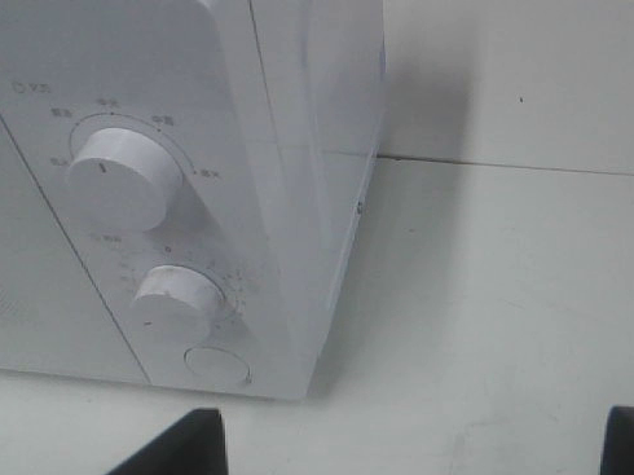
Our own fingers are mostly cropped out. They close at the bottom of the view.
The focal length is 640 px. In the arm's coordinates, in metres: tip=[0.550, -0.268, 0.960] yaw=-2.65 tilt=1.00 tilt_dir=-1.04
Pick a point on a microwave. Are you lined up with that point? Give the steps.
Microwave: at (188, 143)
Spot straight below the gripper: below the picture
Error right in the picture ≈ -0.083 m
Error up in the picture ≈ 0.139 m
Picture right, in the arm's axes = (cos(yaw), sin(yaw)) = (cos(-2.65), sin(-2.65)) = (-0.882, -0.472)
Picture up, in the arm's axes = (-sin(yaw), cos(yaw)) = (0.472, -0.882)
Move = error right × picture right + error up × picture up = -0.083 × (-0.882, -0.472) + 0.139 × (0.472, -0.882) = (0.139, -0.083) m
Goal = tip + move = (0.550, -0.268) + (0.139, -0.083) = (0.689, -0.351) m
Length of the move = √(0.139² + (-0.083)²) = 0.162 m
Lined up (within 0.02 m)? 0.162 ≥ 0.02, so no
